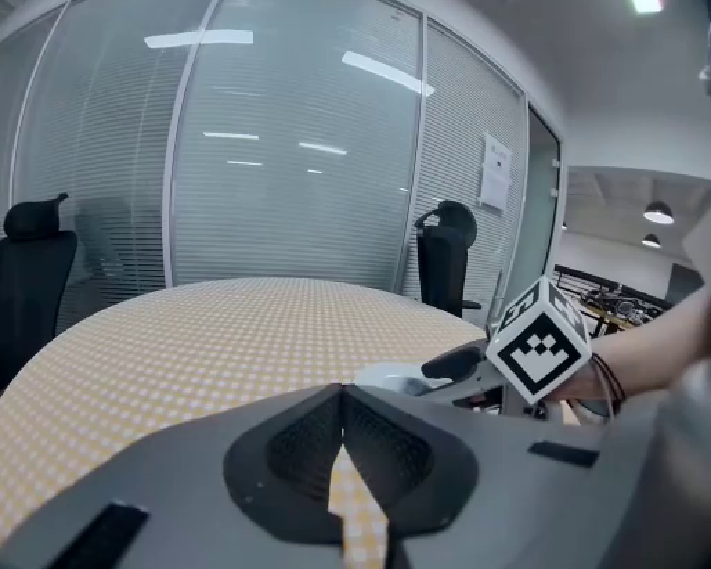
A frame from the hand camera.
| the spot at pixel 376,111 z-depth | 81 cm |
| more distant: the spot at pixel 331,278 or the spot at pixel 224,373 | the spot at pixel 331,278 |
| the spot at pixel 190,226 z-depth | 66 cm |
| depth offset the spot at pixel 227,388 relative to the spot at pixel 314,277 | -70 cm |
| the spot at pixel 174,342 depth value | 28 cm |
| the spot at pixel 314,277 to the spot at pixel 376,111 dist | 83 cm |
